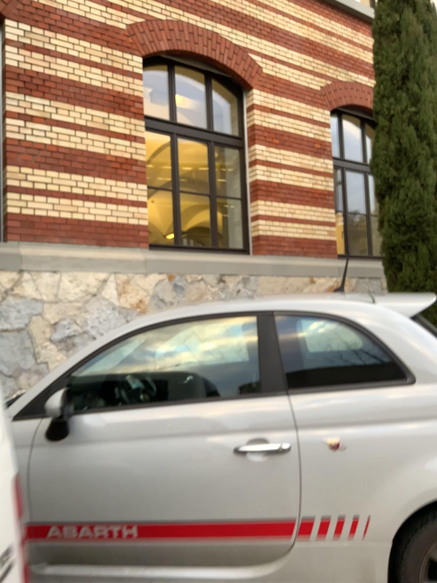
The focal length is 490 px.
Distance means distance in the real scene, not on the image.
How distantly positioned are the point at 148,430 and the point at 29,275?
3219 millimetres

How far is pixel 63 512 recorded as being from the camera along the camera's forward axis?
2.19 meters

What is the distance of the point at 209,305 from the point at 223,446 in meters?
0.67

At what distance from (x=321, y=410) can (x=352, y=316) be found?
457 millimetres

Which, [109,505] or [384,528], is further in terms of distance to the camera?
[109,505]

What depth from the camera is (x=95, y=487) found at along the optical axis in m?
2.17

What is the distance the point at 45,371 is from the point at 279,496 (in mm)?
3463

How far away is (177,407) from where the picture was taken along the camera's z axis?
7.15 ft

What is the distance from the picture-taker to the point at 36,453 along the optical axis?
2258mm

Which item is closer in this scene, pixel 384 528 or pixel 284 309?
pixel 384 528

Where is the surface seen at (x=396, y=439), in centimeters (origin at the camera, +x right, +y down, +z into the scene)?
(72, 63, 199)

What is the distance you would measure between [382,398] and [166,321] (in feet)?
3.45

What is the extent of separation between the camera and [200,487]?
2076 millimetres

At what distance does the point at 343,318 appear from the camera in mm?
2250

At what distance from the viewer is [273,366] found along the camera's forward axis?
237 centimetres

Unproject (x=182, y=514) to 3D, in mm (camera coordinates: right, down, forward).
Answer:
(-151, 978, 2086)

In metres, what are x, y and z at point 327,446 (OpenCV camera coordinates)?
(0.45, 0.66, 2.02)

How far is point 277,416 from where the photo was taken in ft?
6.89

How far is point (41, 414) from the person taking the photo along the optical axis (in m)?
2.35

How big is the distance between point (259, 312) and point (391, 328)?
1.95 ft
